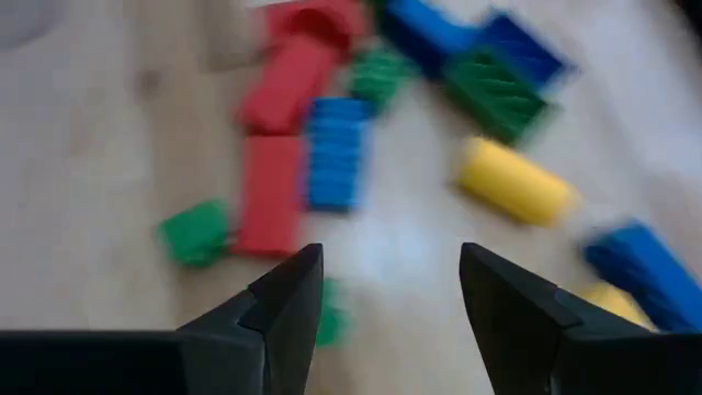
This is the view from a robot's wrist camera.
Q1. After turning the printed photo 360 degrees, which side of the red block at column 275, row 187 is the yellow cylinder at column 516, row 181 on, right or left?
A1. right

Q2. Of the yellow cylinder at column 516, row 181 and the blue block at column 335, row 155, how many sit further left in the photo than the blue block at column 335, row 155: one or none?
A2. none

